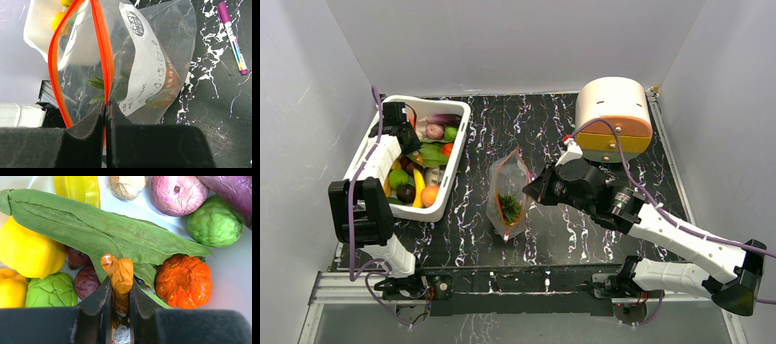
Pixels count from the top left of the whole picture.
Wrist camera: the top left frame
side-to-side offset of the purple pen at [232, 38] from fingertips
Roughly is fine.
0.22 m right
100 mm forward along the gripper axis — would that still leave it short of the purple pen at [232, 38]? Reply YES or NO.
YES
